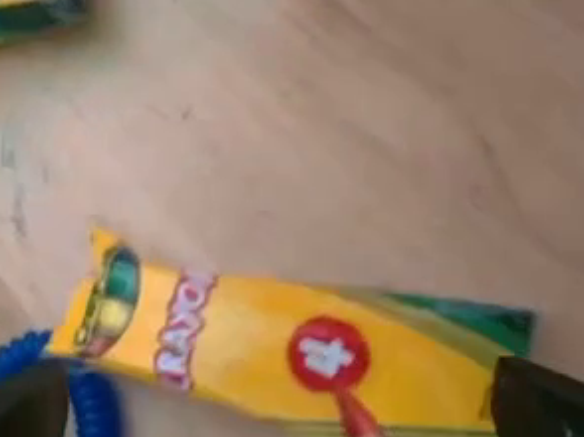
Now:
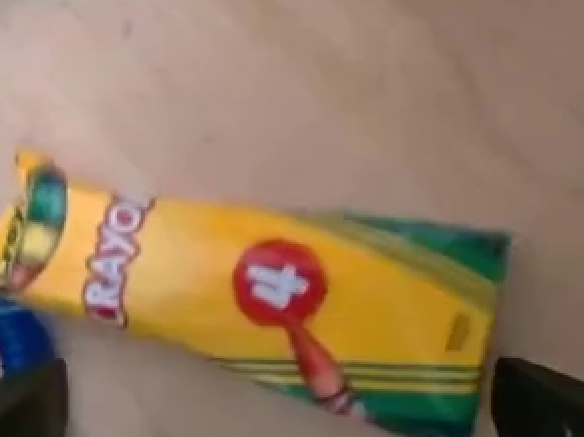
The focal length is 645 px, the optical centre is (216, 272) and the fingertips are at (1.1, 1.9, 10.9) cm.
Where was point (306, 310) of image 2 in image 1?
[351, 379]
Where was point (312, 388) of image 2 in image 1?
out of view
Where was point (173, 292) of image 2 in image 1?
[234, 361]
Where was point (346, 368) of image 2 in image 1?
[389, 431]
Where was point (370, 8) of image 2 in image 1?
[406, 97]
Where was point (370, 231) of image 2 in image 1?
[408, 309]
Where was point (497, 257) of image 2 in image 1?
[523, 332]
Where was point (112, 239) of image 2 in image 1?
[180, 313]
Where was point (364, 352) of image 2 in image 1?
[405, 417]
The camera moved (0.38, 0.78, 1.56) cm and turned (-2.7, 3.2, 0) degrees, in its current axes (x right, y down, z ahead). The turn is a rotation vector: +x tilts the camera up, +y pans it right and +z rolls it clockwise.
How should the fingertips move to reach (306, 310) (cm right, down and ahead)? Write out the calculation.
Match in image 1: (351, 379)
Lens distortion: small
With the camera's turn undone = (351, 379) rotated by (2.7, -3.2, 0) degrees = (313, 347)
Parallax in y = 347 - 310 = 37 px
Pixels from centre = 347 - 272 = 75 px
Depth = (focal length * move down - pixels from centre * move ahead) / parallax = (645 * 0.78 - 75 * 1.56) / 37 = (503.1 - 117) / 37 = 386.1 / 37 = 10.4 cm
Right of the camera = (x - centre x) * depth / focal length = (306 - 216) * 10.4 / 645 = 1.5 cm
Down from the camera = (y - centre y) * depth / focal length = (310 - 272) * 10.4 / 645 = 0.6 cm
Offset = (right, down, depth) - fingertips = (1.5, 0.6, 10.4) - (1.1, 1.9, 10.9) = (0.4, -1.3, -0.5) cm
If I closed now, would that point be between the fingertips? maybe
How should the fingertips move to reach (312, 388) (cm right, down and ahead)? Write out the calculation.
Match in image 1: out of view, so can't triangulate
Depth: about 10.5 cm
Right of the camera = (x - centre x) * depth / focal length = (312 - 216) * 10.5 / 645 = 1.6 cm
Down from the camera = (y - centre y) * depth / focal length = (388 - 272) * 10.5 / 645 = 1.9 cm
Offset = (right, down, depth) - fingertips = (1.6, 1.9, 10.5) - (1.1, 1.9, 10.9) = (0.5, 0.0, -0.4) cm
If I closed now, would that point be between the fingertips? yes
